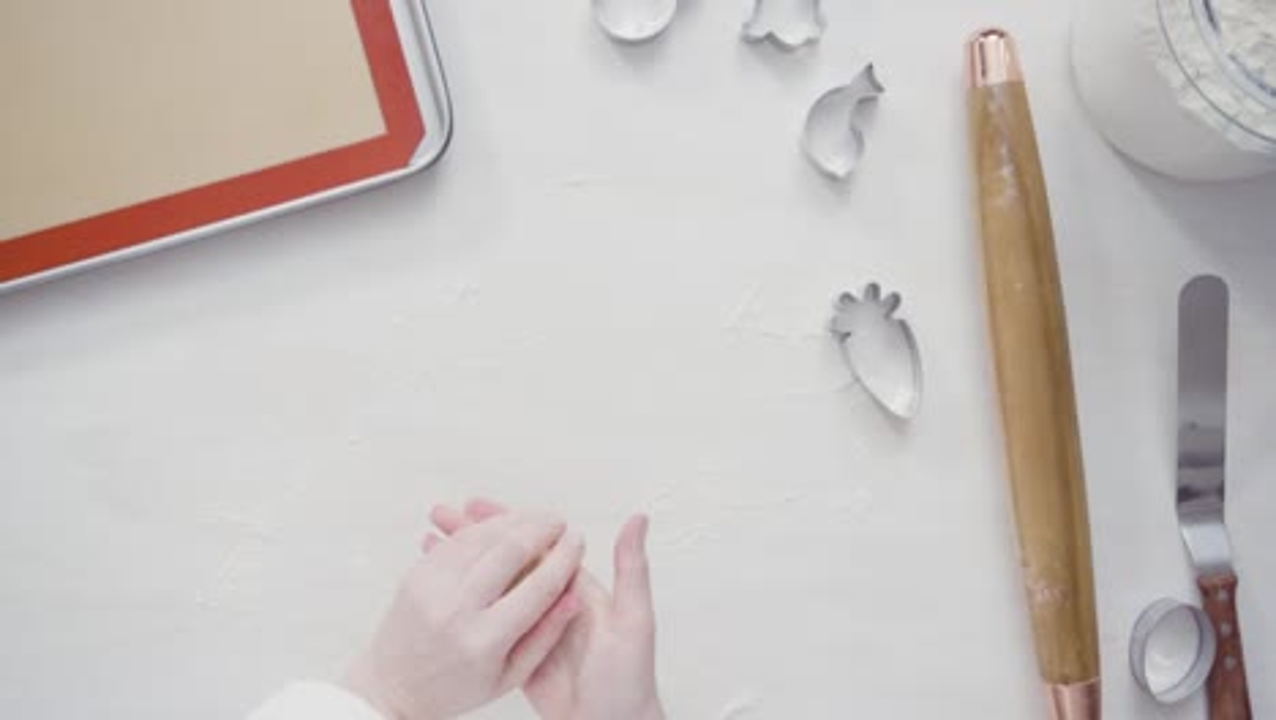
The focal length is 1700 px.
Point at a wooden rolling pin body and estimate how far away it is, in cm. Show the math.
Pixel: (1037, 394)
Opposite edges: (1015, 61), (1075, 715)
Span in the image = √((1075 - 1015)² + (715 - 61)²) = 657 px
Real span ≈ 38.4 cm
Distance from the camera = focal length · real span / span in the image = 1700 · 38.4 / 657 = 99.4 cm
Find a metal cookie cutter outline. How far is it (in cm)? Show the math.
Pixel: (887, 315)
Opposite edges: (852, 293), (912, 418)
Span in the image = √((912 - 852)² + (418 - 293)²) = 139 px
Real span ≈ 8.4 cm
Distance from the camera = focal length · real span / span in the image = 1700 · 8.4 / 139 = 102.7 cm
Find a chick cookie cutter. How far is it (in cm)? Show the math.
Pixel: (841, 124)
Opposite edges: (822, 173), (868, 64)
Span in the image = √((868 - 822)² + (173 - 64)²) = 118 px
Real span ≈ 7.2 cm
Distance from the camera = focal length · real span / span in the image = 1700 · 7.2 / 118 = 103.7 cm
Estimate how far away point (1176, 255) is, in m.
1.031
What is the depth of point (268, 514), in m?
1.061
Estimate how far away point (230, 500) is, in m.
1.063
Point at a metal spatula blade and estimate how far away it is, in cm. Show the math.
Pixel: (1203, 424)
Opposite edges: (1203, 276), (1203, 571)
Span in the image = 571 - 276 = 295 px
Real span ≈ 17.7 cm
Distance from the camera = focal length · real span / span in the image = 1700 · 17.7 / 295 = 102.0 cm
